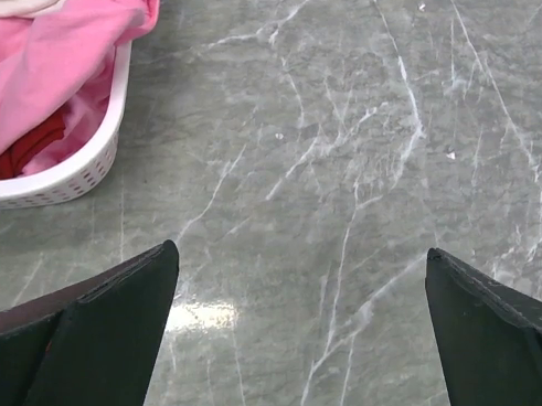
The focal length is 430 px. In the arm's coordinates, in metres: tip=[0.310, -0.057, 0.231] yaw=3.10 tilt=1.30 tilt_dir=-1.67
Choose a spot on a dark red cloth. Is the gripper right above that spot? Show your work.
Dark red cloth: at (8, 166)
Spot straight below the gripper: (255, 333)
Offset right in the image ≈ -0.175 m
Offset up in the image ≈ 0.091 m
Image right, in the arm's axes = (cos(yaw), sin(yaw)) = (cos(3.10), sin(3.10)) = (-0.999, 0.042)
Image up, in the arm's axes = (-sin(yaw), cos(yaw)) = (-0.042, -0.999)
Move = offset right × image right + offset up × image up = -0.175 × (-0.999, 0.042) + 0.091 × (-0.042, -0.999) = (0.171, -0.098) m
New position = tip + move = (0.310, -0.057) + (0.171, -0.098) = (0.481, -0.155) m
Length of the move = √(0.171² + (-0.098)²) = 0.197 m
Lined up (within 0.02 m)? 0.197 ≥ 0.02, so no
